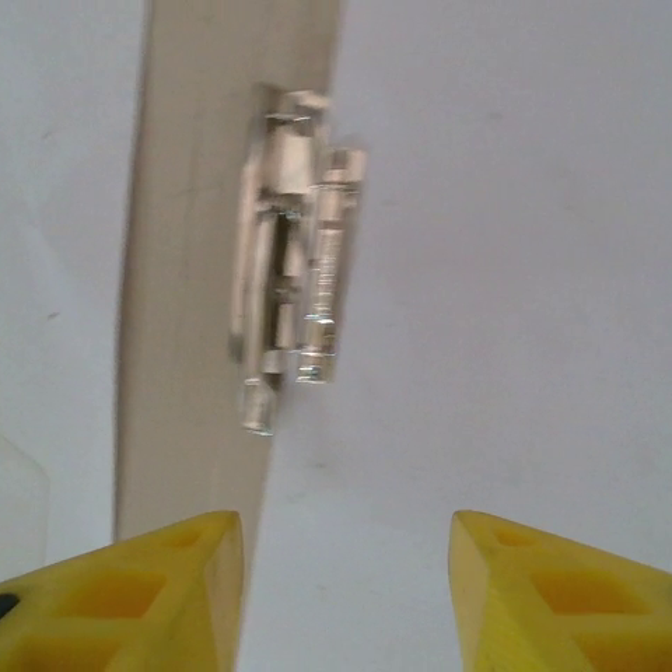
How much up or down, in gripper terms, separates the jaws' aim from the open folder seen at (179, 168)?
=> 4.4 cm up
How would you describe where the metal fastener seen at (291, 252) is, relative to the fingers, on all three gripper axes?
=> 1.7 cm left / 2.1 cm up / 9.2 cm forward
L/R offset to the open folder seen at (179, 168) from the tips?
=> 5.2 cm left
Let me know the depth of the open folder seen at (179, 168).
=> about 16.9 cm
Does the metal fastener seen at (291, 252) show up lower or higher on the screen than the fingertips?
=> higher
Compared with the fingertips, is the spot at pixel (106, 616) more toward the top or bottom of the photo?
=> bottom
